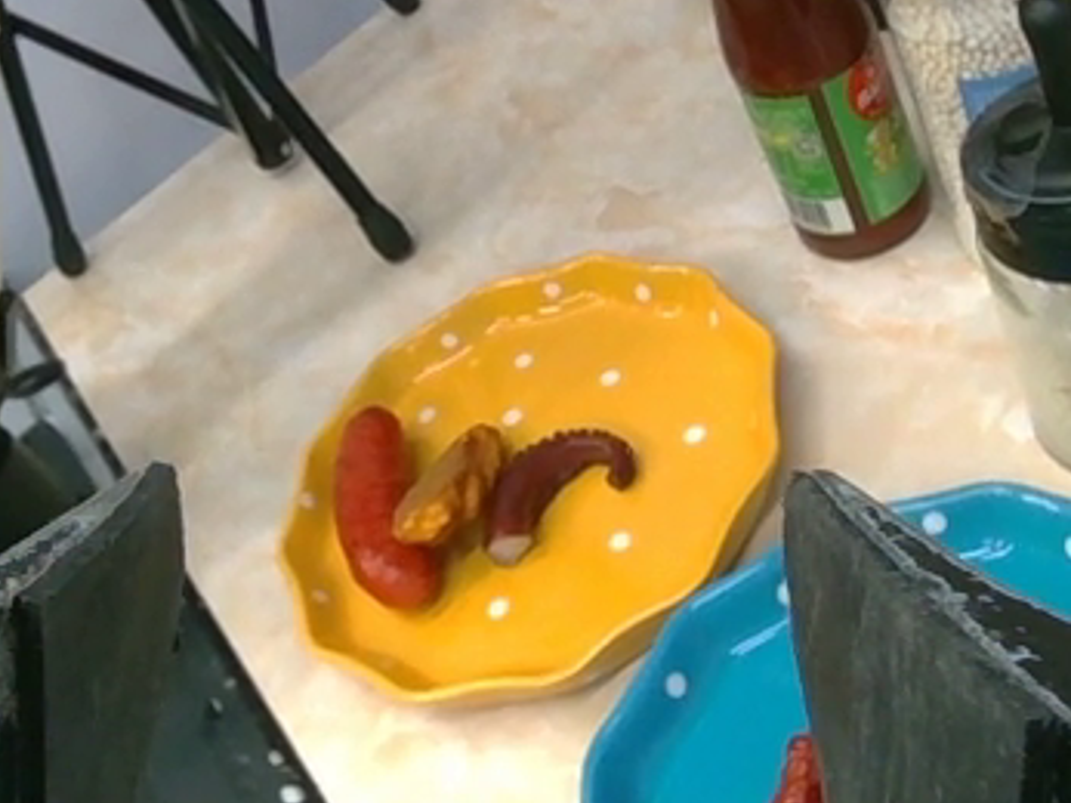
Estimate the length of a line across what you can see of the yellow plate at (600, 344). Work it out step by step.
True span ≈ 19.0 cm
Opposite edges: (349, 665), (722, 291)
Apparent span = sqrt((722 - 349)^2 + (665 - 291)^2) = 528 px
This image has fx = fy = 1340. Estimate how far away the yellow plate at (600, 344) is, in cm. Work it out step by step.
Distance from the camera = focal length * true span / apparent span = 1340 * 19.0 / 528 = 48.2 cm
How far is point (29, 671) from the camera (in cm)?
10.0
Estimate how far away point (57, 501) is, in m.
0.564
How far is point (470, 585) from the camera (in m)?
0.464
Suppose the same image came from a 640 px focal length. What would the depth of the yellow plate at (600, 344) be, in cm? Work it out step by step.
Distance from the camera = focal length * true span / apparent span = 640 * 19.0 / 528 = 23.0 cm
